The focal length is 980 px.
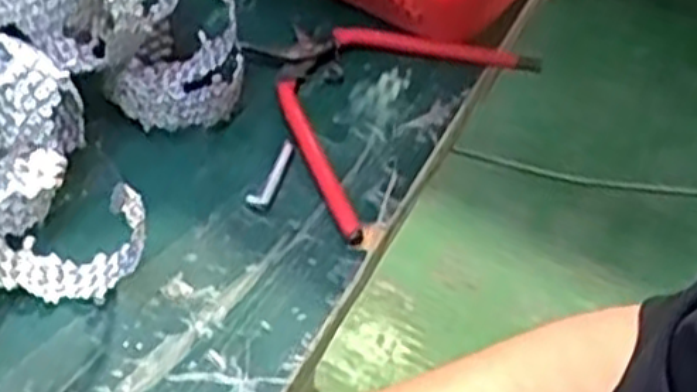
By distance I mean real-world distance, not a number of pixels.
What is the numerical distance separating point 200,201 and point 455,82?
146 millimetres

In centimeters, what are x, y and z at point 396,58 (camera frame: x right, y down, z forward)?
(2.4, -6.9, 49.9)

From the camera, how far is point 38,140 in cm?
37.7

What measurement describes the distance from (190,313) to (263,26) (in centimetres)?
18.4

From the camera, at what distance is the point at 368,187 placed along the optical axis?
440 mm

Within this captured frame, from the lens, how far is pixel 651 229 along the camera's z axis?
1.417m

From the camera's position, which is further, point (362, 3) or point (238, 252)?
point (362, 3)

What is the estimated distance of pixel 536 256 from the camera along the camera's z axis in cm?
137.1

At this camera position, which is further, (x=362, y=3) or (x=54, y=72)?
(x=362, y=3)

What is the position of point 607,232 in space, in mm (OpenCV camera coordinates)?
(370, 53, 1415)

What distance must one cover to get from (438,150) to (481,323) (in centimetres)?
91.5

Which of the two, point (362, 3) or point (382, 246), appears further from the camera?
point (362, 3)

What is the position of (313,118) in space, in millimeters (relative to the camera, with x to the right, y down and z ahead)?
(-17, -37, 471)

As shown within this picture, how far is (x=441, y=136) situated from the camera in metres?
0.472

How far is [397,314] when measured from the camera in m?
1.254

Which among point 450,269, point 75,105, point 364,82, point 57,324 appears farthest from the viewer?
point 450,269

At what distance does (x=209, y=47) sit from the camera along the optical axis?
467 mm

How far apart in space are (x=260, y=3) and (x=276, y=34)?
0.087 ft

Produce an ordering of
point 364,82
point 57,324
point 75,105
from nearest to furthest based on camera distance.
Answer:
point 57,324 < point 75,105 < point 364,82

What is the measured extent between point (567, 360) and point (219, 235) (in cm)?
15.9

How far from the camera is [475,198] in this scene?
4.777 ft

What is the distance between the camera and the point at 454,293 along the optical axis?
1.332m

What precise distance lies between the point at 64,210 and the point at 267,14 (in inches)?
6.31
